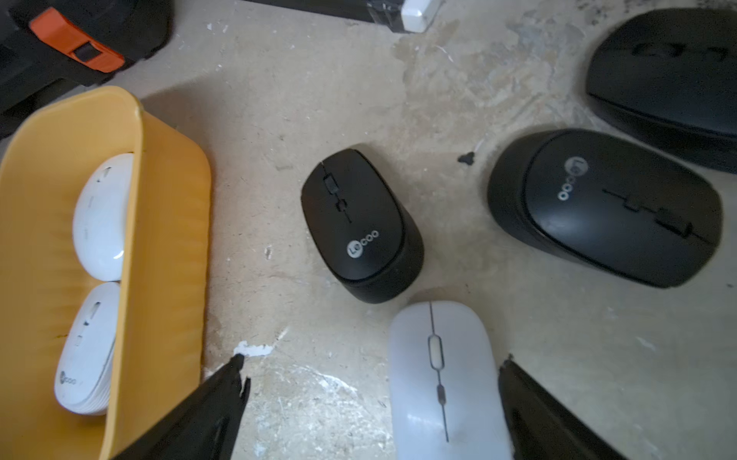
Input: What lateral offset separates the yellow bin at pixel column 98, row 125 from the gripper's fingertips? (in m) Count left as positive.
Output: +0.225
Input: gripper-frame offset to the white mice at pixel column 449, row 422? (in m) Use signs: + is left and up and forward.
Output: (-0.042, -0.053, +0.015)
Input: Distance the end effector must still advance to draw even with the white mouse at pixel column 98, row 224? (in m)
Output: 0.129
